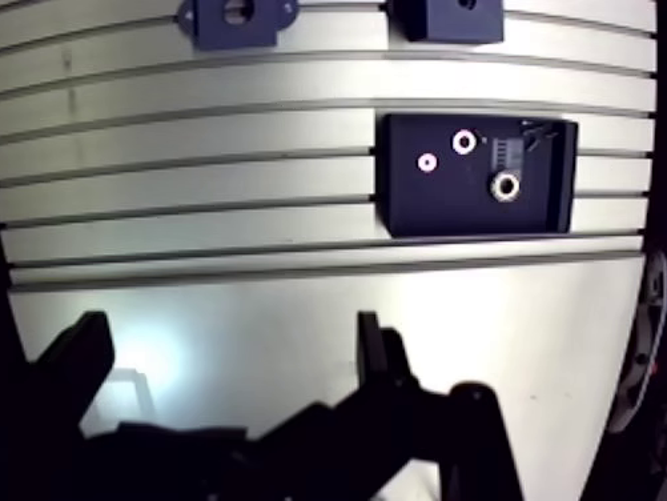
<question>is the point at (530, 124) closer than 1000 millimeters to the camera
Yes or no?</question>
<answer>yes</answer>
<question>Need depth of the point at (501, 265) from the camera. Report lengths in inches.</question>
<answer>22.2 inches</answer>
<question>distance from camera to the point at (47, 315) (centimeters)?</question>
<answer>53.3 centimeters</answer>
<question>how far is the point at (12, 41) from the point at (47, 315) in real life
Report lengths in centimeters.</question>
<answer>31.9 centimeters</answer>
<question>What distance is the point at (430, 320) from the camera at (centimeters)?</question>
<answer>57.5 centimeters</answer>
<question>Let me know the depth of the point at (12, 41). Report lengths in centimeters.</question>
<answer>44.2 centimeters</answer>
